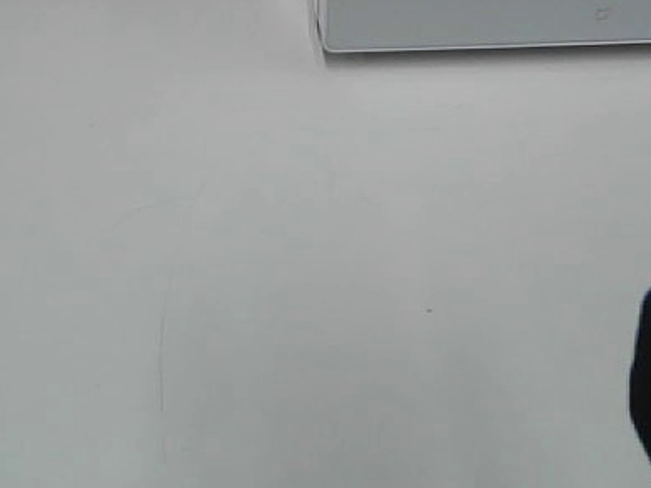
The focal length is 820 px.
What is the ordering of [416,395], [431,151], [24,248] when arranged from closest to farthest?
[416,395]
[24,248]
[431,151]

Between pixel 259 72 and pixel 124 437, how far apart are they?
0.255 m

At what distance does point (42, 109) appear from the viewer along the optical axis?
1.659 ft

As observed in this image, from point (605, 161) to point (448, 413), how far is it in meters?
0.196

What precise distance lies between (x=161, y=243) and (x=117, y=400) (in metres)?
0.092

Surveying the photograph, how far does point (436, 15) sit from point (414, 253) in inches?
6.43

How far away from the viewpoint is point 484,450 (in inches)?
15.12

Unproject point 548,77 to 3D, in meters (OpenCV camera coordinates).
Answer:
(0.146, -0.109, 0.538)

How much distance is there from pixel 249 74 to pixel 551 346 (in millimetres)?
255

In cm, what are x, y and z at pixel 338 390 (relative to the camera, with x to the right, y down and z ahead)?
(0.6, 6.9, 40.0)

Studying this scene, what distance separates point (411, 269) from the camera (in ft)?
1.452

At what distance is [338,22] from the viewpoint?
50.9cm

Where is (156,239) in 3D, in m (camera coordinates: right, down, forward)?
(-0.093, -0.002, 0.449)

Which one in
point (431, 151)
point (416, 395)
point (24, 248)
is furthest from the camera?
point (431, 151)

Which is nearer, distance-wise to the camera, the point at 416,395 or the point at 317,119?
the point at 416,395

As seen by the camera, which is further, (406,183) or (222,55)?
(222,55)

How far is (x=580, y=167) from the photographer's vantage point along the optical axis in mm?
491

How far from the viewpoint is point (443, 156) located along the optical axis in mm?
493

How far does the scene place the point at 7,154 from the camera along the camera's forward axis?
48.3 cm

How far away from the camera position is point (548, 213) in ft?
1.539

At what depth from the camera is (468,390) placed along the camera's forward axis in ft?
1.318

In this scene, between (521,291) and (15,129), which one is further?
(15,129)

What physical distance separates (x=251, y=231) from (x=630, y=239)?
0.209 m
